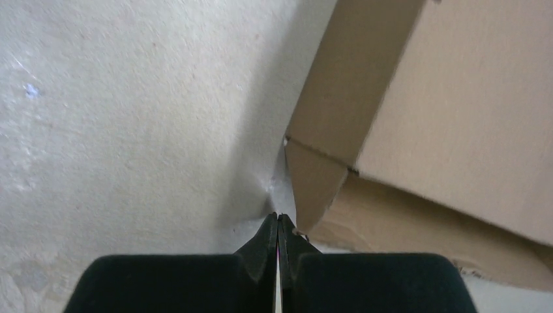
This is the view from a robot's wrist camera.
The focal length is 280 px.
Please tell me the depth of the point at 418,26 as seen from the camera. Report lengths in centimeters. 9.0
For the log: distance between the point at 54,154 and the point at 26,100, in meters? 0.022
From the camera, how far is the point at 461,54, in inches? 3.9
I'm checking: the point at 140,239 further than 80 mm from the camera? Yep.
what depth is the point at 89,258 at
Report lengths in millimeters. 131
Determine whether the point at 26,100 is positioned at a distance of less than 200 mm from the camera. Yep.
